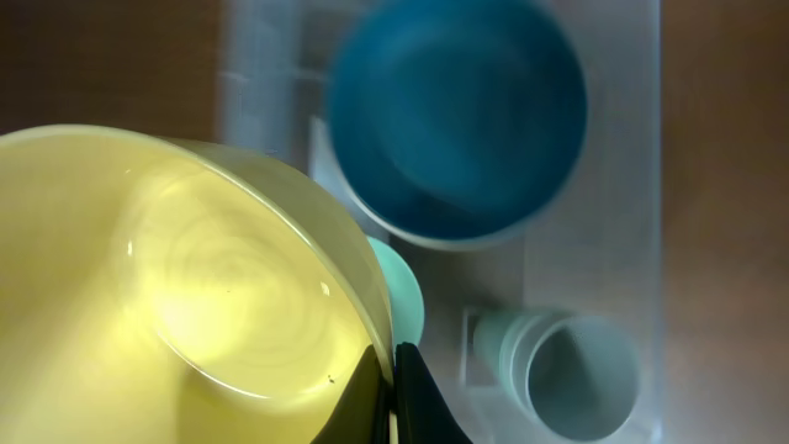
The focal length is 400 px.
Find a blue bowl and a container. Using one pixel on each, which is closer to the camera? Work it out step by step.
Blue bowl: at (459, 94), depth: about 35.0 cm
Container: at (576, 265), depth: about 39.1 cm
Comparison: 35.0 < 39.1
Answer: blue bowl
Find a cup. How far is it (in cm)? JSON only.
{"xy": [533, 338], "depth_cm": 26.2}
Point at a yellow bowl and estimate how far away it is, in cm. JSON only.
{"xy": [188, 254], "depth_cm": 13.2}
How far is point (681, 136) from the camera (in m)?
0.420
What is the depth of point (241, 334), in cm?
13.8
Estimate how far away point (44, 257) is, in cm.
12.1
